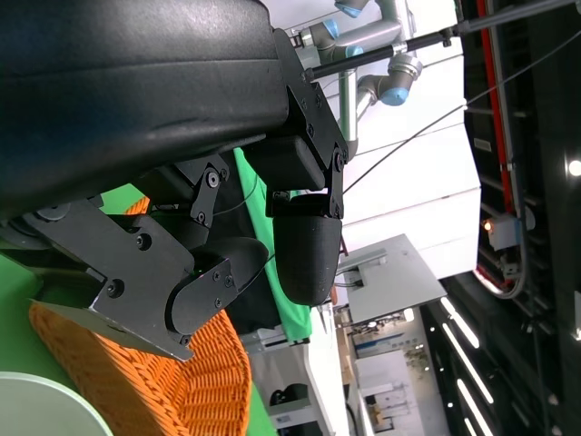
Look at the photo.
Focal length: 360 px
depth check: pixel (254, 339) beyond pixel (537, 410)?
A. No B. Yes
A.
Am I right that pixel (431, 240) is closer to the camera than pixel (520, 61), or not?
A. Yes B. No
A.
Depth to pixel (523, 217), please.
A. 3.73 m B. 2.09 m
A.
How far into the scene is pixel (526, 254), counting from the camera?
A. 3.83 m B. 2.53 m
A.
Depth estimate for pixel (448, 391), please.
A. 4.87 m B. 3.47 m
A.
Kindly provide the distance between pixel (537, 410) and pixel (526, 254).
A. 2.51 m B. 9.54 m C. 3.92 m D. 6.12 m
A.
